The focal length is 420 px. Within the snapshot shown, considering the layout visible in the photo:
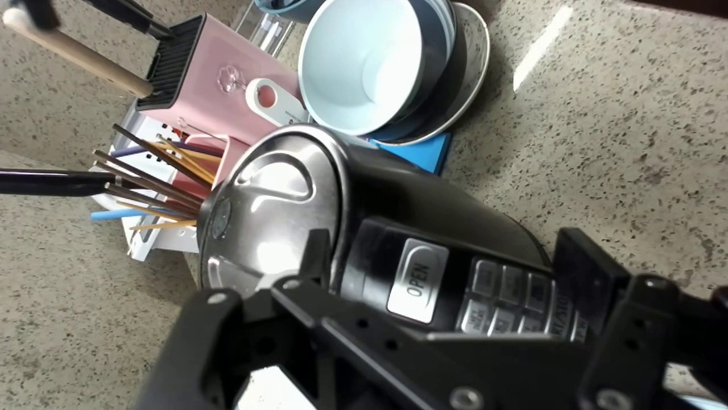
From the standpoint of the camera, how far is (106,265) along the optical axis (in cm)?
59.3

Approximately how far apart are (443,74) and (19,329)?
500 mm

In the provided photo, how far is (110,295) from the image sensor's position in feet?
1.802

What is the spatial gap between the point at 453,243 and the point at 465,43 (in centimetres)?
32.3

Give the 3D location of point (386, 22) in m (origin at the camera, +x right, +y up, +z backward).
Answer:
(0.021, 0.190, -0.433)

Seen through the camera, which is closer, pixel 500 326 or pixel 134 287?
pixel 500 326

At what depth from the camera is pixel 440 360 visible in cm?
7.8

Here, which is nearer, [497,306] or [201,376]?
[201,376]

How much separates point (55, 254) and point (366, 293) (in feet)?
1.852

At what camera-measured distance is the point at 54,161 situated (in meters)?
0.722

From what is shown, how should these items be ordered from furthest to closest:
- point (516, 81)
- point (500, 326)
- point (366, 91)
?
point (366, 91) > point (516, 81) > point (500, 326)

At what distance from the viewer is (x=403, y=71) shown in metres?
0.453

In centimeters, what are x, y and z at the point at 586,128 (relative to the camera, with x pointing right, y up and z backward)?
(19.1, 6.7, -36.3)

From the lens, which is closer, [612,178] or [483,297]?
[483,297]

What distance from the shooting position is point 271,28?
0.745 meters

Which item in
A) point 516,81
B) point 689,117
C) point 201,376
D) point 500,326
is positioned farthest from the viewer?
point 516,81

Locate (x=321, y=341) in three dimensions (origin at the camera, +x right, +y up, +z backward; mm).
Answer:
(-10, -30, -93)

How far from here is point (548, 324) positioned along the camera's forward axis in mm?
158

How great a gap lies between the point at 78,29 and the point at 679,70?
79.3 cm

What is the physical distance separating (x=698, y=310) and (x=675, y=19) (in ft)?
1.108

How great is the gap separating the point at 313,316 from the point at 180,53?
366mm

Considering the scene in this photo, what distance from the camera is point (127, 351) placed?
1.608 feet

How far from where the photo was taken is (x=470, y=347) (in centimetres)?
9.4
